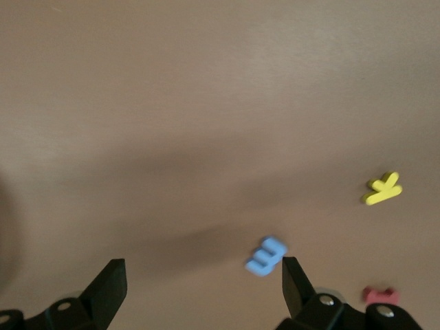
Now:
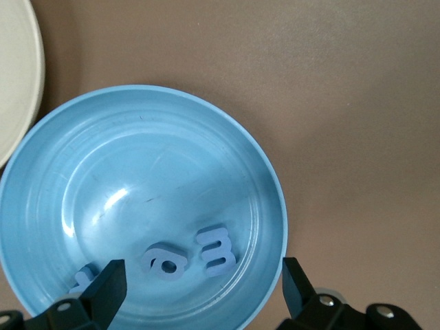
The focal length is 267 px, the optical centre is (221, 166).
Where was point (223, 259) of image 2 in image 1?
out of view
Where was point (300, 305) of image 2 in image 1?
on the gripper
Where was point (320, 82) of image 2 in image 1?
[55, 172]
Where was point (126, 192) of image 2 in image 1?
out of view
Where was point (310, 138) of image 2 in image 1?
[40, 210]
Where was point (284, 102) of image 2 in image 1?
[24, 178]
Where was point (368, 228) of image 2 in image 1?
[74, 289]
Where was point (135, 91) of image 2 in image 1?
out of view
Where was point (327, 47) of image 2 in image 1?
[67, 148]
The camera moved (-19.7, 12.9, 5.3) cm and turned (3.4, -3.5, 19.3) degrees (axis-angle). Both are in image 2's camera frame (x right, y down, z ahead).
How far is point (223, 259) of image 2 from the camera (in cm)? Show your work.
Match in image 1: out of view, so can't triangulate
Depth by eye ≈ 20.7 cm
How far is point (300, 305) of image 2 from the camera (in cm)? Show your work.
Match in image 1: it moves with the camera, so can't triangulate
Depth by eye ≈ 11.2 cm
